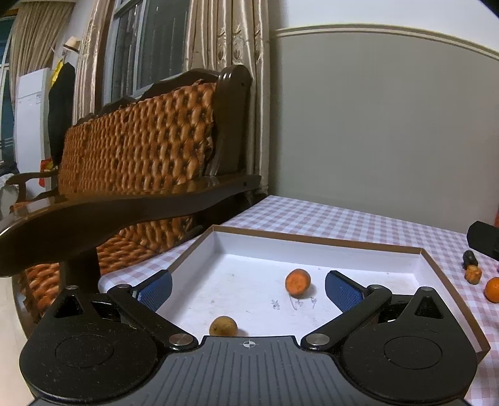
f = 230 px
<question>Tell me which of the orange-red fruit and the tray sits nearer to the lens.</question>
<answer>Of the orange-red fruit and the tray, the shallower in depth is the orange-red fruit.</answer>
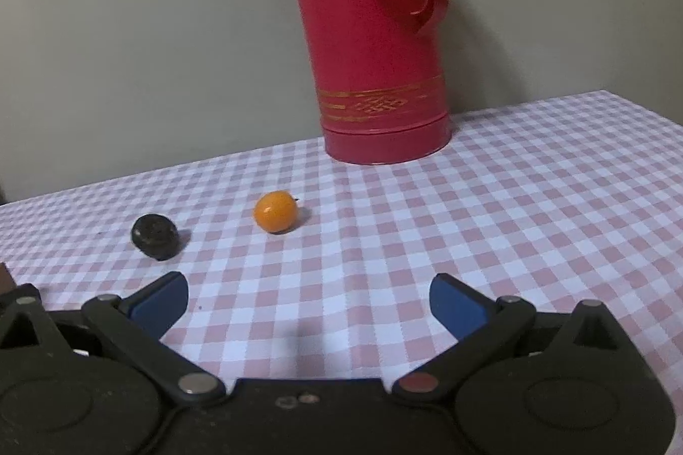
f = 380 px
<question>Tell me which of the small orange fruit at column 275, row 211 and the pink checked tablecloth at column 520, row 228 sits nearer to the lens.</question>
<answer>Of the small orange fruit at column 275, row 211 and the pink checked tablecloth, the shallower in depth is the pink checked tablecloth.</answer>
